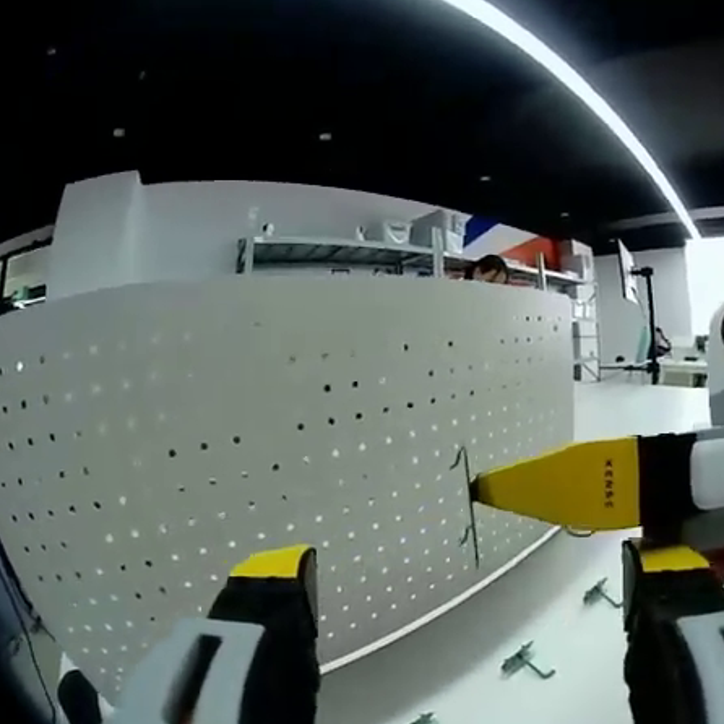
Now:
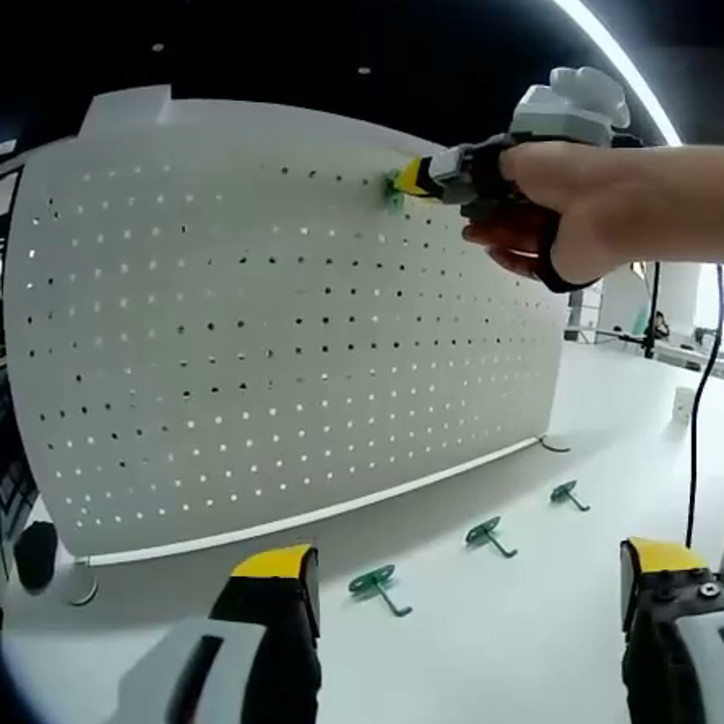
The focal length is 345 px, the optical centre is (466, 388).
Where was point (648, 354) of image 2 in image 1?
[654, 380]
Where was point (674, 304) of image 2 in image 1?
[670, 315]
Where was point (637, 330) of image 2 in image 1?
[640, 357]
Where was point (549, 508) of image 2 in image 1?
[582, 613]
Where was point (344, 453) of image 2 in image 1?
[364, 605]
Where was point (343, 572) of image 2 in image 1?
[384, 717]
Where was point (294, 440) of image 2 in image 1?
hidden
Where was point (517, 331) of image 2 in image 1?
[524, 434]
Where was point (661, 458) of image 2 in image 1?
hidden
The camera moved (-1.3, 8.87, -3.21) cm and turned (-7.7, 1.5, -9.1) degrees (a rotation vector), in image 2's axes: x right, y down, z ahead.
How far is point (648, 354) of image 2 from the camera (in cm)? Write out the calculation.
In image 1: (654, 380)
Lens distortion: too large to triangulate
Depth ≈ 217.3 cm
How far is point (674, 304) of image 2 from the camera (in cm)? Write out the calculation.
In image 1: (670, 315)
Lens distortion: too large to triangulate
Depth ≈ 441.7 cm
